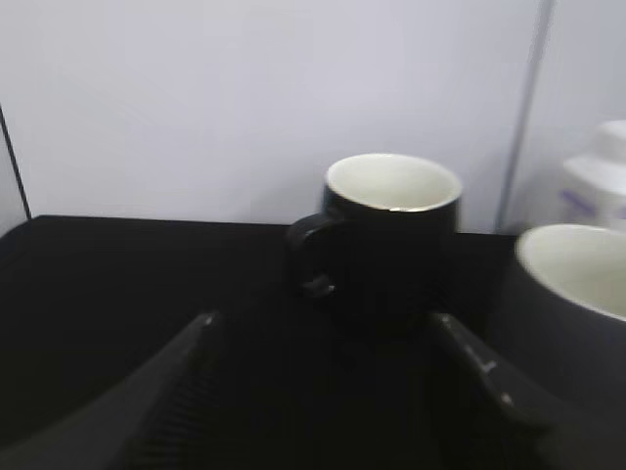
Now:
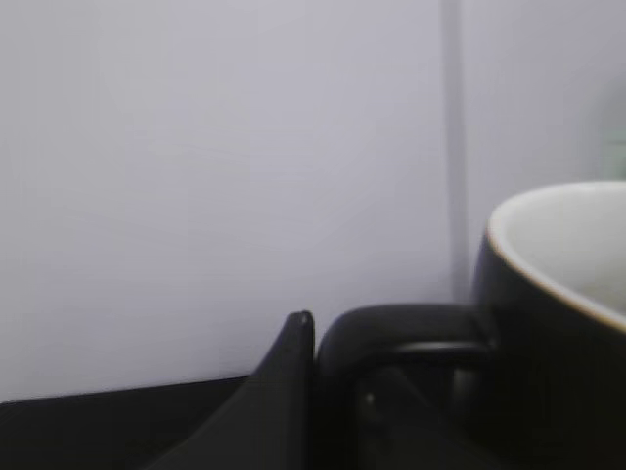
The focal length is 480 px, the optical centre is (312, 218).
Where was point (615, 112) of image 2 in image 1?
out of view
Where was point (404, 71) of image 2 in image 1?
out of view
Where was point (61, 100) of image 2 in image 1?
out of view
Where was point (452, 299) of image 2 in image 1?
[512, 173]
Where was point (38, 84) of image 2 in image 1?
out of view
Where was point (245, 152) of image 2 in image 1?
out of view
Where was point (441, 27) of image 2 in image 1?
out of view
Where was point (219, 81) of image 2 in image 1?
out of view
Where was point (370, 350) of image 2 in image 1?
on the gripper
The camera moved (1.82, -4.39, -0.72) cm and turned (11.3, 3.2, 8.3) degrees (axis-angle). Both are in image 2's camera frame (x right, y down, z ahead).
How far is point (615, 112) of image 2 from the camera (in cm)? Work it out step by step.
Match in image 1: out of view, so can't triangulate
Depth by eye ~ 33.8 cm
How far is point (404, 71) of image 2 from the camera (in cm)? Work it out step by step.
Match in image 1: out of view, so can't triangulate
Depth by eye ~ 32.8 cm
